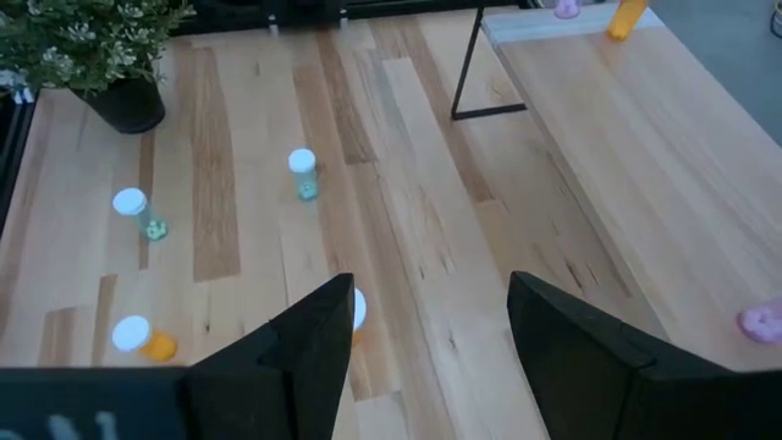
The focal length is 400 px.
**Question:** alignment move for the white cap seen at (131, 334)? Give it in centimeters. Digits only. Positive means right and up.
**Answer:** [-21.8, -13.2]

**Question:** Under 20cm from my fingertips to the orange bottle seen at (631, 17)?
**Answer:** No

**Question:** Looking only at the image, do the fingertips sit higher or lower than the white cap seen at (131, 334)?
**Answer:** Higher

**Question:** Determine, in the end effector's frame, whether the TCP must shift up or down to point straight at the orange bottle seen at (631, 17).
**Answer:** up

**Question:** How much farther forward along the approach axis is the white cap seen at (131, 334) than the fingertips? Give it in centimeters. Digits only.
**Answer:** 15.9

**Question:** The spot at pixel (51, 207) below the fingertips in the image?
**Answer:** No

